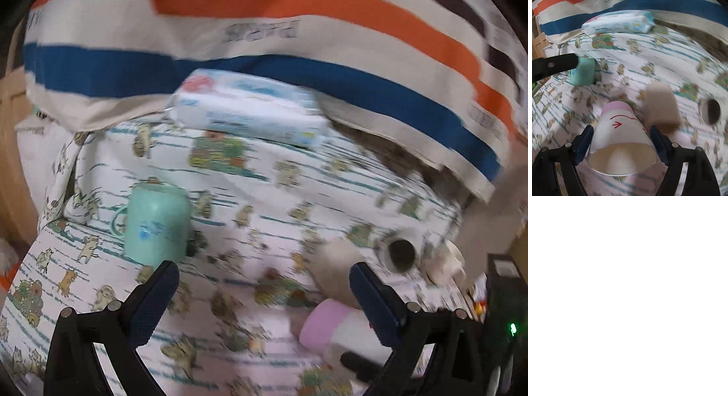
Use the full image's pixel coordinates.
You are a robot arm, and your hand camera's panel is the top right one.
A string stretched from point (626, 137) to the white paper cup at (621, 136) would measure 0.004 m.
Of point (626, 137) and the beige cup at (661, 107), the more remote from the camera is the beige cup at (661, 107).
The z-distance from the camera to the cat-print cloth at (652, 63) is 0.250 m.
The depth of point (548, 130) is 0.173 m.
Out of point (568, 92) and the white paper cup at (621, 136), the one further from the camera is point (568, 92).
A straight line from the beige cup at (661, 107) to the cat-print cloth at (652, 63) would be 0.146 m long.
The depth at point (662, 79) is 0.274 m.
In this image, point (641, 120) is behind point (654, 132) by roughly 0.117 m.
